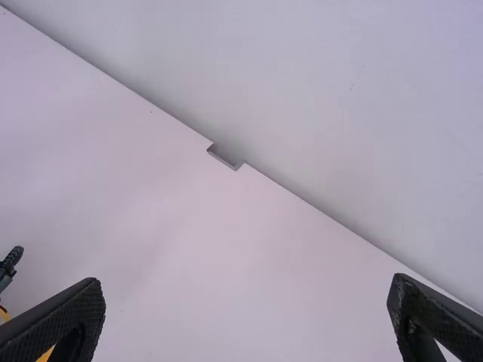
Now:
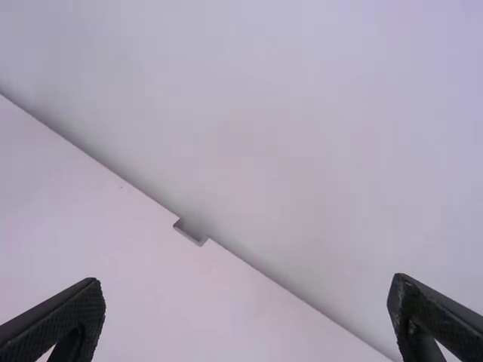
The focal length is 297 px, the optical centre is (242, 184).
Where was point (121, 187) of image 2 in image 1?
[151, 111]
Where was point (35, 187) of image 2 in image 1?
[65, 111]
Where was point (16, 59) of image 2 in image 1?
out of view
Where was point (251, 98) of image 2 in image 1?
out of view
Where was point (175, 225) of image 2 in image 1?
[209, 150]
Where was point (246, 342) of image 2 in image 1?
[284, 262]
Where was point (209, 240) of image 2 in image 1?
[244, 164]
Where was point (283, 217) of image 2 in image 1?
[324, 138]
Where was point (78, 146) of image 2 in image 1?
[104, 71]
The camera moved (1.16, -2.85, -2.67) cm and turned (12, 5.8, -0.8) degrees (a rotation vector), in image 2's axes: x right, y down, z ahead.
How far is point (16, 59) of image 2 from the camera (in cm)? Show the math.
In image 1: out of view, so can't triangulate
Depth ≈ 59.6 cm
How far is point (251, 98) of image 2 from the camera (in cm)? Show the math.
In image 1: out of view, so can't triangulate
Depth ≈ 44.4 cm
